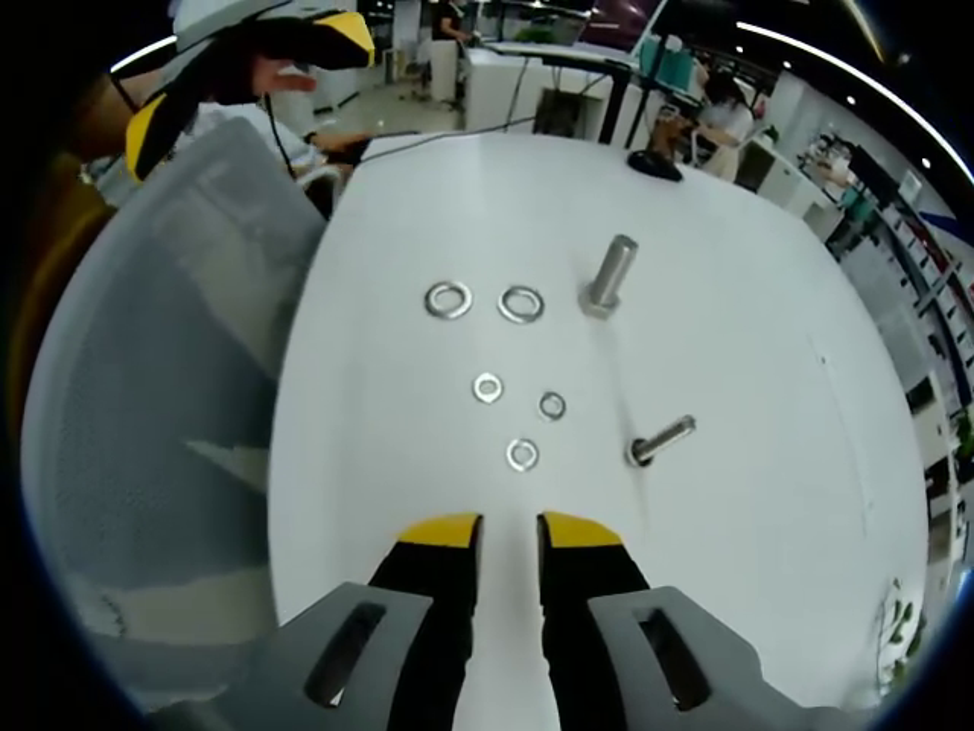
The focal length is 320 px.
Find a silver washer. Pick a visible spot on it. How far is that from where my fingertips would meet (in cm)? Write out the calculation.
Where the fingertips would meet: pixel (507, 520), depth ≈ 12.5 cm
Silver washer: pixel (445, 288), depth ≈ 24.0 cm
Ahead = object depth − fingertip depth = 24.0 − 12.5 = 11.5 cm
Right of the fingertips ≈ -4.4 cm
Down from the fingertips ≈ -12.6 cm
Distance = √(ahead² + right² + down²) = √(11.5² + (-4.4)² + (-12.6)²) = 17.6 cm
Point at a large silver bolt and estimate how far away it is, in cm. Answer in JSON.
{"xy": [600, 297], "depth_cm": 22.7}
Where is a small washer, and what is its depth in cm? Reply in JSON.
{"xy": [522, 450], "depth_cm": 18.4}
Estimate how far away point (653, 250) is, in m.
0.296
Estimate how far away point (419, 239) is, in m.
0.269
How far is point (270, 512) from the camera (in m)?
0.147
